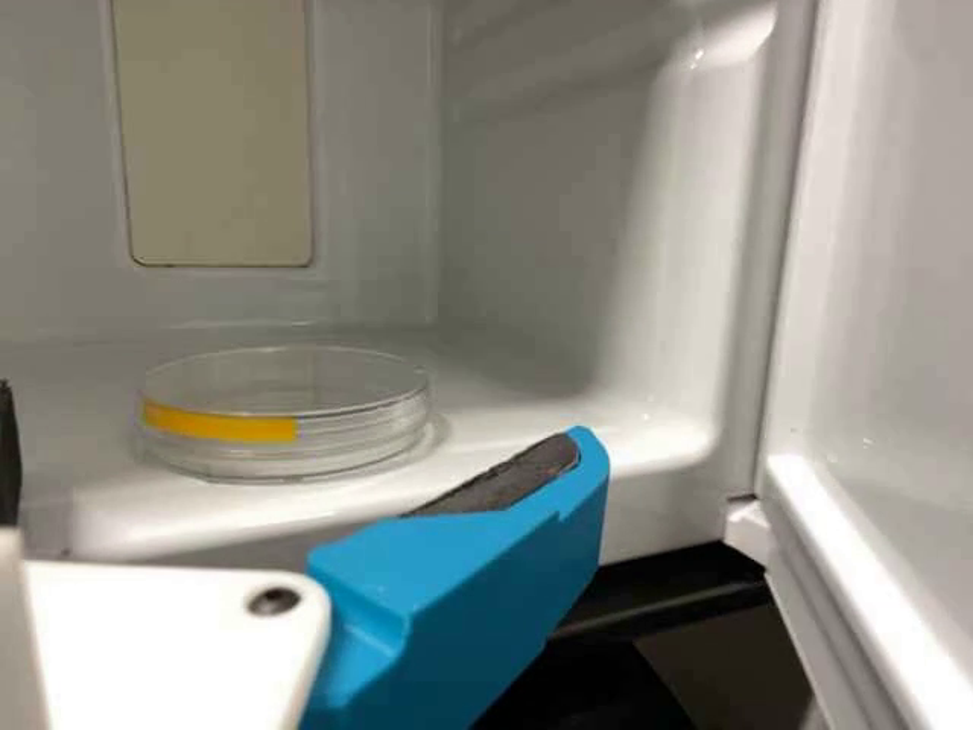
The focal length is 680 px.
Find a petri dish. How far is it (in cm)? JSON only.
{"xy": [306, 426], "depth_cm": 18.5}
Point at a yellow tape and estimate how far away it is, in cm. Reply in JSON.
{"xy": [180, 422], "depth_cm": 18.7}
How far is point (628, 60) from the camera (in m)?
0.255
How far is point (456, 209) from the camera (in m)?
0.403
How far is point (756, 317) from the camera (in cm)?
21.0
